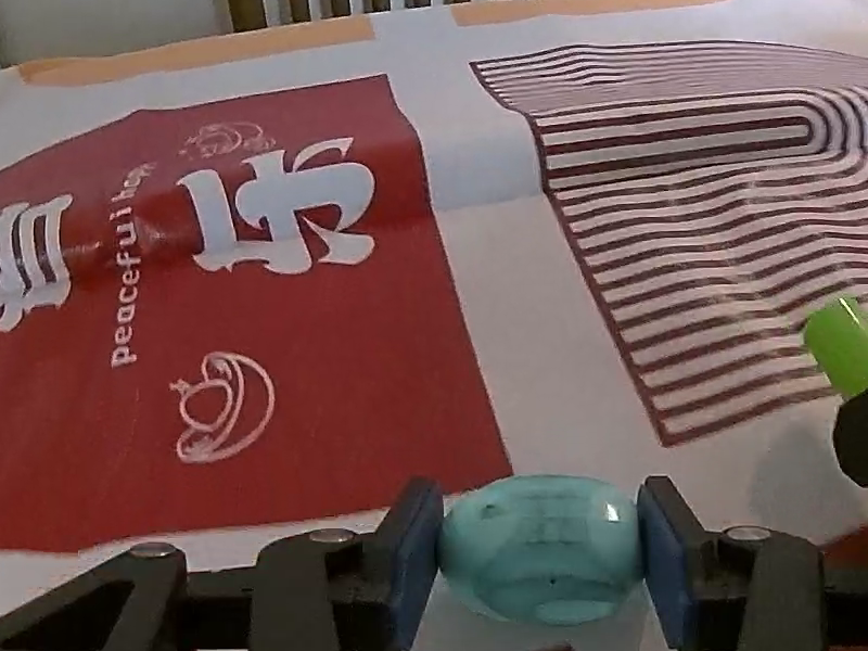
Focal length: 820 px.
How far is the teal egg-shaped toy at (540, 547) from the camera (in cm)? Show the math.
Actual span ≈ 2.7 cm
Opposite edges: (540, 475), (540, 623)
Apparent span = 623 − 475 = 148 px
Depth = focal length × actual span / apparent span = 820 × 2.7 / 148 = 15.0 cm
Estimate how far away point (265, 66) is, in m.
0.346
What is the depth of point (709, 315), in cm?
22.3
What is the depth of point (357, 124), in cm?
28.8
